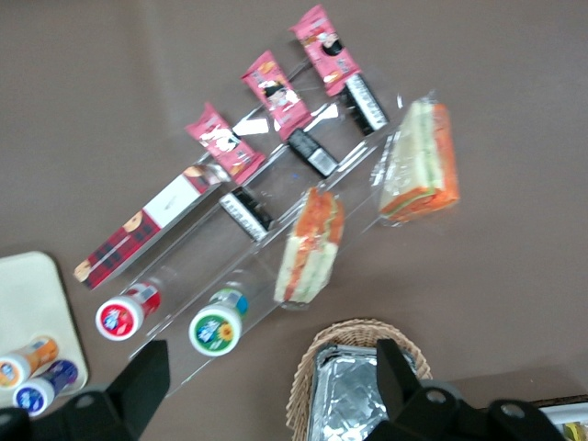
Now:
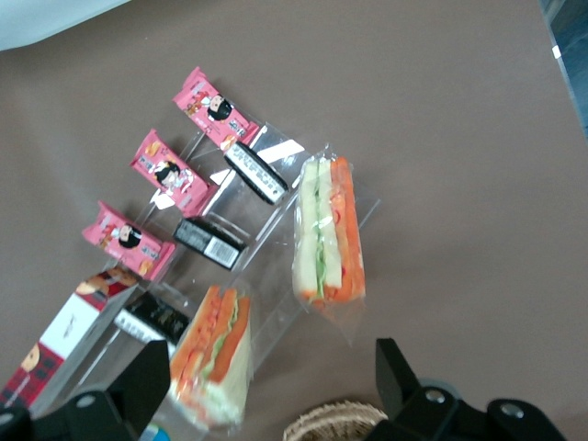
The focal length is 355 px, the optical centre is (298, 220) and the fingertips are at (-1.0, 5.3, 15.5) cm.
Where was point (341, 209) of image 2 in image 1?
[442, 140]
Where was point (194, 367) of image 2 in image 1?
[313, 233]
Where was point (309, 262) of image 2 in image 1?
[423, 169]
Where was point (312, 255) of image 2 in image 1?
[424, 165]
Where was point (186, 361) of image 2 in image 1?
[306, 227]
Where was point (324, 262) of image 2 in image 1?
[433, 172]
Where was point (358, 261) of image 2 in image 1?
[454, 178]
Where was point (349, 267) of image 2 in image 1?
[448, 181]
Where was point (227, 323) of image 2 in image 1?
[329, 213]
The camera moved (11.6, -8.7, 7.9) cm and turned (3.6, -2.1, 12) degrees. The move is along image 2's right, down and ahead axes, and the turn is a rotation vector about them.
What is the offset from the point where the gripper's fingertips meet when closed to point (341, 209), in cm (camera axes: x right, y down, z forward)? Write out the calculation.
Match in image 1: (442, 140)
Lens distortion: small
Corrected for the turn = (442, 140) rotated by (-3.6, 2.1, -12) degrees = (437, 133)
Shift in x = 437 - 341 = 96 px
Pixels from centre = 437 - 298 = 139 px
Depth = (focal length * move right - pixels from centre * move ahead) / shift = (355 * 11.6 - 139 * 7.9) / 96 = (4118 - 1098.1) / 96 = 3019.9 / 96 = 31.5 cm
Right of the camera = (x - centre x) * depth / focal length = (341 - 298) * 31.5 / 355 = 3.8 cm
Down from the camera = (y - centre y) * depth / focal length = (209 - 220) * 31.5 / 355 = -1.0 cm
Offset = (right, down, depth) - fingertips = (3.8, -1.0, 31.5) - (-1.0, 5.3, 15.5) = (4.8, -6.3, 16.0) cm
Would closing now pinch that exact spot? no
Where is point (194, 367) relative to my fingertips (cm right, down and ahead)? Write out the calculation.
Match in image 1: (313, 233)
Lens distortion: small
Corrected for the turn = (313, 233) rotated by (-3.6, 2.1, -12) degrees = (331, 251)
Shift in x = 331 - 194 = 137 px
Pixels from centre = 331 - 298 = 33 px
Depth = (focal length * move right - pixels from centre * move ahead) / shift = (355 * 11.6 - 33 * 7.9) / 137 = (4118 - 260.7) / 137 = 3857.3 / 137 = 28.2 cm
Right of the camera = (x - centre x) * depth / focal length = (194 - 298) * 28.2 / 355 = -8.3 cm
Down from the camera = (y - centre y) * depth / focal length = (367 - 220) * 28.2 / 355 = 11.7 cm
Offset = (right, down, depth) - fingertips = (-8.3, 11.7, 28.2) - (-1.0, 5.3, 15.5) = (-7.3, 6.4, 12.7) cm
Would closing now pinch that exact spot? no
